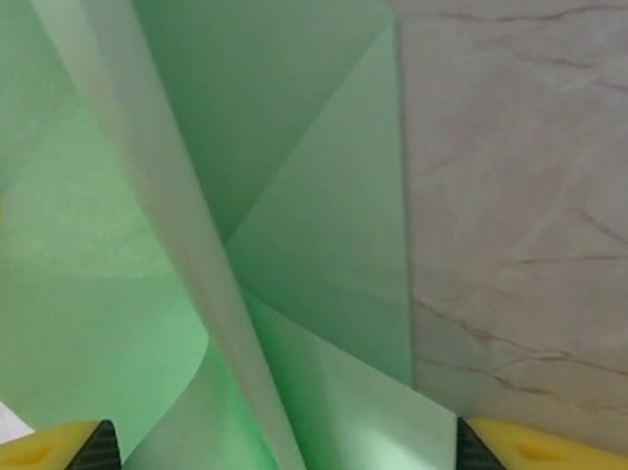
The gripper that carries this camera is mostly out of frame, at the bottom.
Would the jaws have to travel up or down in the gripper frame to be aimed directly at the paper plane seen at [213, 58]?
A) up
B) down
A
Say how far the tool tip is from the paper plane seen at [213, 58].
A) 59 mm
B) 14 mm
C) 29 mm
A
